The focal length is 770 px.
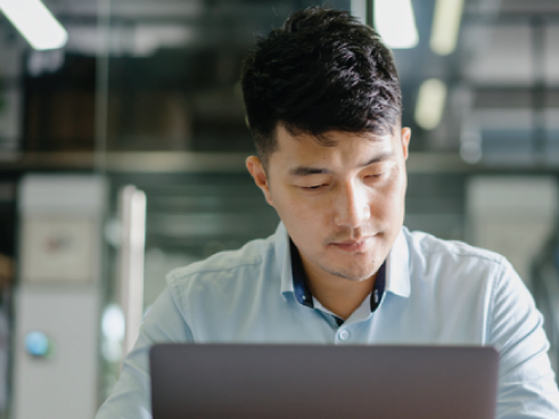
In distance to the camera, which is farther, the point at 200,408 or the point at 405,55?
the point at 405,55

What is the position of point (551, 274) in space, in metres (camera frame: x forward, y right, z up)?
(3.89, 1.40, -0.34)

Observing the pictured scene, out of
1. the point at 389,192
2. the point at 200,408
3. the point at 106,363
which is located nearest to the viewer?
the point at 200,408

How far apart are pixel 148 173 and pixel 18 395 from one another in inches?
48.0

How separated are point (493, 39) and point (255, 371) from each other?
3.92 m

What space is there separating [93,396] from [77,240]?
726 mm

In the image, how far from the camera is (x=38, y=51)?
3.73m

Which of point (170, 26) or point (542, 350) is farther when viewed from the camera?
point (170, 26)

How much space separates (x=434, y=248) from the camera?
1325 millimetres

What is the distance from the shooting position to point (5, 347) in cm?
387

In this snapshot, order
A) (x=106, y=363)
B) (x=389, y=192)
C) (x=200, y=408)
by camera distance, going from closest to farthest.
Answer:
(x=200, y=408) → (x=389, y=192) → (x=106, y=363)

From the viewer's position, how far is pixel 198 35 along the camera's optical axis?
3846 mm

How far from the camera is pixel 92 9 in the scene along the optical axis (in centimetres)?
364

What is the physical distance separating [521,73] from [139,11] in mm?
2202

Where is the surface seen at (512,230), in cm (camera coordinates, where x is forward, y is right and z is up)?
(395, 121, -11)

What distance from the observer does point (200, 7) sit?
12.0ft

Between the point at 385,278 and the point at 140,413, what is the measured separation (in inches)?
17.0

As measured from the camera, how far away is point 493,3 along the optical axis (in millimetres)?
4151

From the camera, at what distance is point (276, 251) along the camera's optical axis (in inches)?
53.4

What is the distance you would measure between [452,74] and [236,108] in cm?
126

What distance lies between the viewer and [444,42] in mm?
4180

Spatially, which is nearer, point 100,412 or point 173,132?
point 100,412

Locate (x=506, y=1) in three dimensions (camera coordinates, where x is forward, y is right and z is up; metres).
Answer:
(4.18, 1.24, 1.14)
